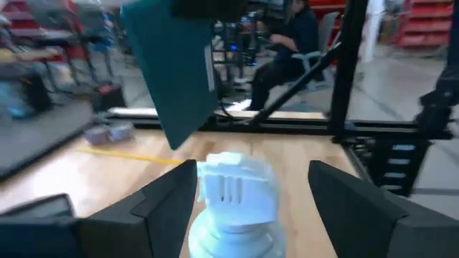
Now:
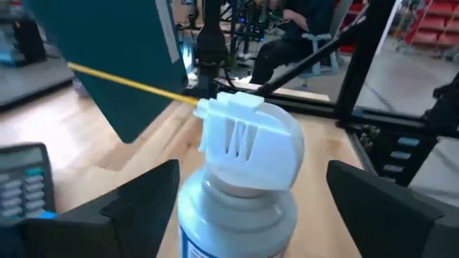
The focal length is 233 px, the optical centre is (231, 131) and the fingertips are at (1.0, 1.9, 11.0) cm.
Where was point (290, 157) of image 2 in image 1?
[269, 197]
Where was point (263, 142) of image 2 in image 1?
[248, 188]
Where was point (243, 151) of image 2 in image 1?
[235, 197]
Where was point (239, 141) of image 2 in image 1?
[230, 190]
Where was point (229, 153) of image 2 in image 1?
[224, 200]
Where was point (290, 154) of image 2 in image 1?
[268, 194]
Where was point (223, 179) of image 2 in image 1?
[222, 221]
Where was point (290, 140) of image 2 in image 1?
[267, 184]
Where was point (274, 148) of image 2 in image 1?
[256, 192]
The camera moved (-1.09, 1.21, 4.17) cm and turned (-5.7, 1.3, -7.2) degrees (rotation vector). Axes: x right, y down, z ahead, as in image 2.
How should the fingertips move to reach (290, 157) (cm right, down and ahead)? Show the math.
Match in image 1: (269, 197)
Lens distortion: small
Corrected for the turn = (269, 197) rotated by (5.7, -1.3, 7.2) degrees = (256, 176)
Parallax in x = 256 - 290 = -34 px
Pixels from centre = 256 - 231 = 25 px
Depth = (focal length * move right - pixels from centre * move ahead) / parallax = (233 * (-1.09) - 25 * 4.17) / (-34) = (-253.97 - 104.25) / (-34) = -358.22 / (-34) = 10.5 cm
Right of the camera = (x - centre x) * depth / focal length = (290 - 231) * 10.5 / 233 = 2.7 cm
Down from the camera = (y - centre y) * depth / focal length = (157 - 131) * 10.5 / 233 = 1.2 cm
From the fingertips = (right, down, depth) - fingertips = (2.7, 1.2, 10.5) - (1.0, 1.9, 11.0) = (1.7, -0.7, -0.5) cm
If I closed now, would that point be between the fingertips? yes
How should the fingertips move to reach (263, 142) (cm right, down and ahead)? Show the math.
Match in image 1: (248, 188)
Lens distortion: small
Corrected for the turn = (248, 188) rotated by (5.7, -1.3, 7.2) degrees = (237, 165)
Parallax in x = 237 - 263 = -26 px
Pixels from centre = 237 - 231 = 6 px
Depth = (focal length * move right - pixels from centre * move ahead) / parallax = (233 * (-1.09) - 6 * 4.17) / (-26) = (-253.97 - 25.02) / (-26) = -278.99 / (-26) = 10.7 cm
Right of the camera = (x - centre x) * depth / focal length = (263 - 231) * 10.7 / 233 = 1.5 cm
Down from the camera = (y - centre y) * depth / focal length = (142 - 131) * 10.7 / 233 = 0.5 cm
From the fingertips = (right, down, depth) - fingertips = (1.5, 0.5, 10.7) - (1.0, 1.9, 11.0) = (0.5, -1.4, -0.3) cm
If I closed now, would that point be between the fingertips? maybe
